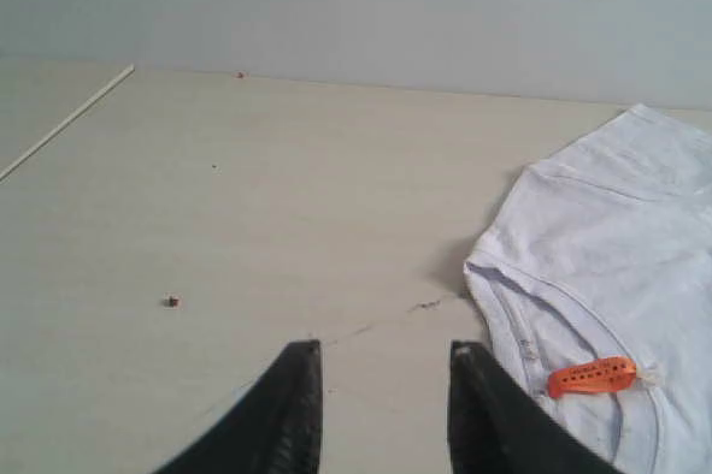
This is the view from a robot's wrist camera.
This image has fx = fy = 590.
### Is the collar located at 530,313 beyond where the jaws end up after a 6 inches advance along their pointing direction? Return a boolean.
True

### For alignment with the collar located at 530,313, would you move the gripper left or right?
Looks like right.

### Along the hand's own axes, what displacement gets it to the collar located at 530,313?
Move the gripper 3.6 inches to the right, 4.4 inches down and 9.2 inches forward.

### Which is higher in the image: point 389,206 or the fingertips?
In the image, point 389,206 appears higher than the fingertips.

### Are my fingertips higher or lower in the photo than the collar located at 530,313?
The fingertips are lower in the photo.

